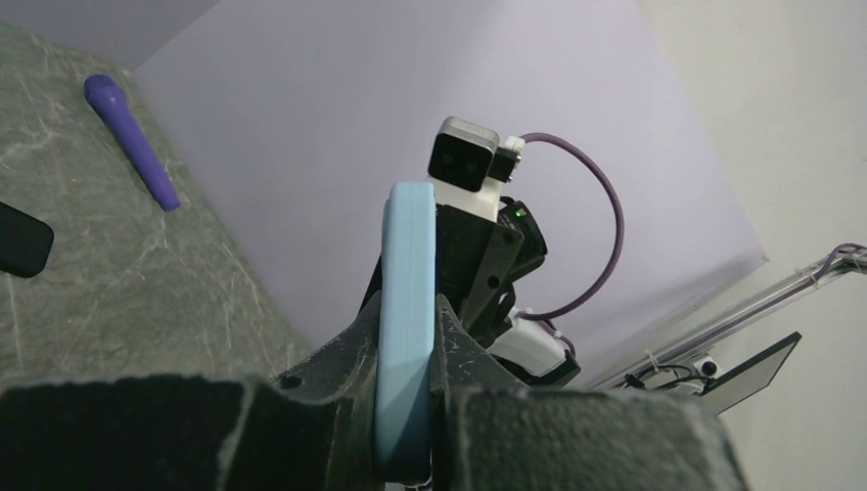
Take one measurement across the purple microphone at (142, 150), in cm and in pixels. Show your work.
Physical size ≈ 23.3 cm
Endpoints: (91, 76), (179, 204)
Size in the image = √((179 - 91)² + (204 - 76)²) = 155 px
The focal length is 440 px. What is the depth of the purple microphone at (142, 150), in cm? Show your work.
Distance from the camera = focal length × physical size / size in the image = 440 × 23.3 / 155 = 66.1 cm
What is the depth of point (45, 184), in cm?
52.9
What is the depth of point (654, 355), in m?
0.816
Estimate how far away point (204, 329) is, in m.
0.632
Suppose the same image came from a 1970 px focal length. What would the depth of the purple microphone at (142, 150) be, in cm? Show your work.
Distance from the camera = focal length × physical size / size in the image = 1970 × 23.3 / 155 = 296.1 cm
